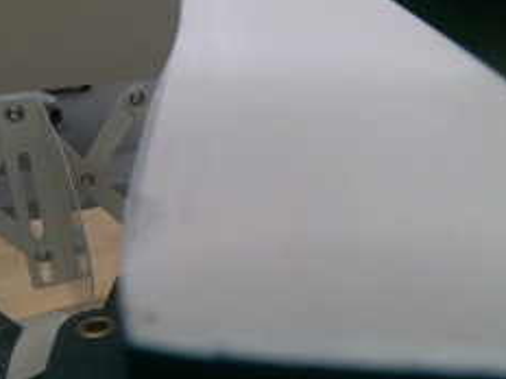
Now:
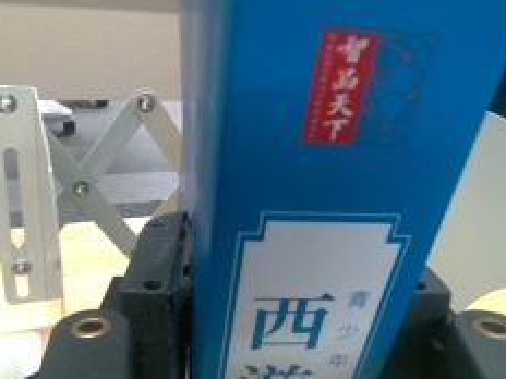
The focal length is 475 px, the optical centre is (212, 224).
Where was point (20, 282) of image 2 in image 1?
[44, 268]
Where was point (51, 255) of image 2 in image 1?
[69, 243]
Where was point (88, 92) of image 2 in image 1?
[71, 78]
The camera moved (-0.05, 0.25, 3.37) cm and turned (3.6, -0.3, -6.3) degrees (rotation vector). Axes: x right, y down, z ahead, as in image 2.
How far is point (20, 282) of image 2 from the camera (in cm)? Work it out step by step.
Same point in image 1: (44, 268)
Lens distortion: small
With the camera's turn undone = (44, 268) rotated by (-3.6, 0.3, 6.3) degrees = (40, 279)
Parallax in x = 40 − 20 = 20 px
Pixels from centre = 40 − 212 = -172 px
Depth = (focal length × move right − pixels from centre × move ahead) / parallax = (475 × (-0.05) − (-172) × 3.37) / 20 = (-23.75 − (-579.64)) / 20 = 555.89 / 20 = 27.8 cm
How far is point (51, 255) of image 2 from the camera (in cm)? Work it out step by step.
Same point in image 1: (69, 243)
Lens distortion: small
With the camera's turn undone = (69, 243) rotated by (-3.6, 0.3, 6.3) degrees = (68, 257)
Parallax in x = 68 − 51 = 17 px
Pixels from centre = 68 − 212 = -144 px
Depth = (focal length × move right − pixels from centre × move ahead) / parallax = (475 × (-0.05) − (-144) × 3.37) / 17 = (-23.75 − (-485.28)) / 17 = 461.53 / 17 = 27.1 cm
